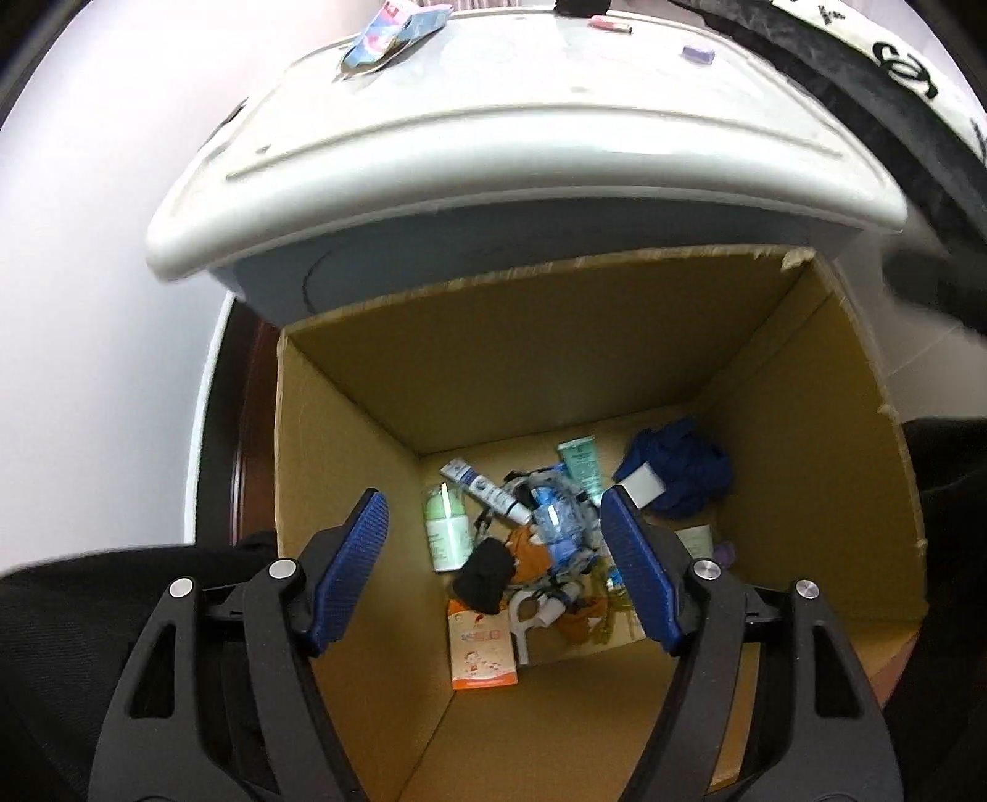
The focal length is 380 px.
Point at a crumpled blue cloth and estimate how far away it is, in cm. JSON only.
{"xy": [685, 468], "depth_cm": 37.7}
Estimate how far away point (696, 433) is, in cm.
43.3
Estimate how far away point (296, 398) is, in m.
0.185
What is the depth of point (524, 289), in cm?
19.4
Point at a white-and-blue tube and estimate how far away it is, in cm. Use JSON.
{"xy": [487, 490], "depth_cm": 41.9}
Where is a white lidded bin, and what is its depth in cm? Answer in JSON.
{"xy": [525, 154], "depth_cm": 14.9}
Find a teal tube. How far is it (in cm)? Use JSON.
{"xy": [580, 460], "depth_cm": 43.2}
